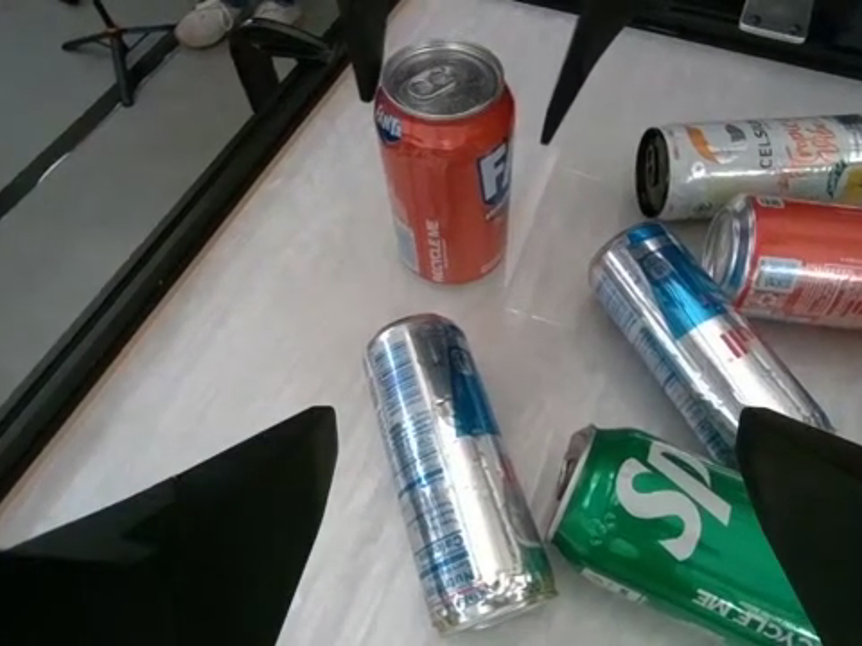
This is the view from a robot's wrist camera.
I want a half-size crop that includes the green can located at (656,530). Which half do I discard, left or right?
=> left
Suppose the robot wants the slim blue-and-silver can located at (719,370) dead centre in its view. Should it rotate the camera left or right?
=> right
With the origin at the silver can located at (476,544) and x increasing to the right in the image, is the slim blue-and-silver can located at (719,370)'s x coordinate negative or positive?
=> positive
Suppose the frame gets spun around a half turn. Would the silver can located at (476,544) then be to the right or left of the green can located at (656,530)?
=> right
